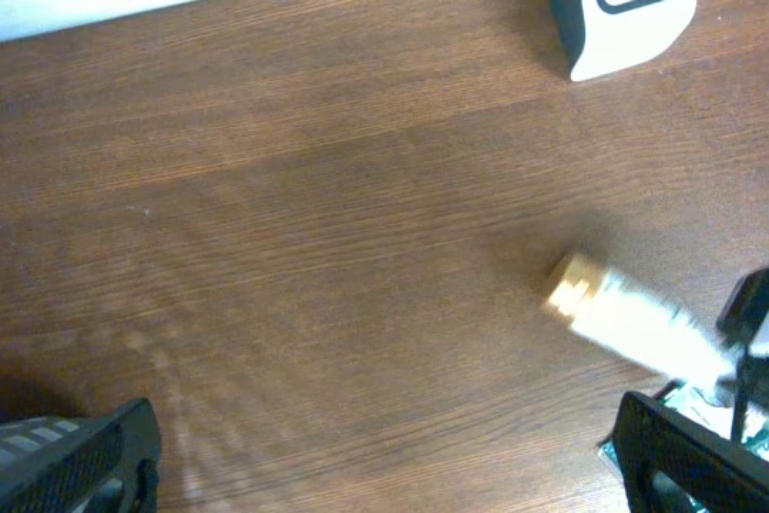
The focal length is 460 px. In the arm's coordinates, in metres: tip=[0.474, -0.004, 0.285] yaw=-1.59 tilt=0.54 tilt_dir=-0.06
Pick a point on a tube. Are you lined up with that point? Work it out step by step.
Tube: pixel (631, 321)
Where the gripper would land: (380, 325)
Gap right in the picture ≈ 0.196 m
Gap up in the picture ≈ 0.007 m
Picture right, in the arm's axes = (cos(yaw), sin(yaw)) = (cos(-1.59), sin(-1.59)) = (-0.019, -1.000)
Picture up, in the arm's axes = (-sin(yaw), cos(yaw)) = (1.000, -0.019)
Move = gap right × picture right + gap up × picture up = 0.196 × (-0.019, -1.000) + 0.007 × (1.000, -0.019) = (0.003, -0.196) m
Target = tip + move = (0.474, -0.004) + (0.003, -0.196) = (0.477, -0.200) m
Length of the move = √(0.003² + (-0.196)²) = 0.196 m
Lined up (within 0.02 m)? 0.196 ≥ 0.02, so no
